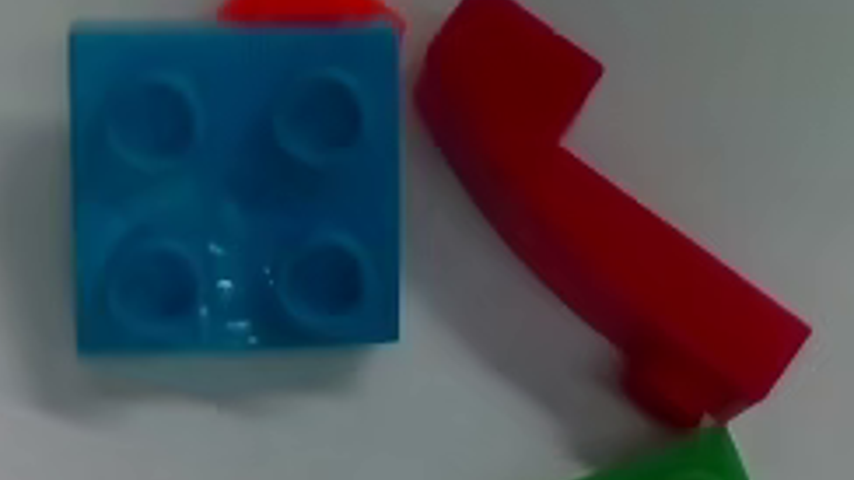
For a grab at the centre of this view, which way should the robot correct to get the blue block at (236,152), right or left? Answer: left
Which direction, right or left, would you tug the blue block at (236,152) to get it farther from the middle of the image? Answer: left
In a coordinate system for this image where y increases upward, would the blue block at (236,152) get a higher y value than the dark red block at (708,345)? Answer: yes
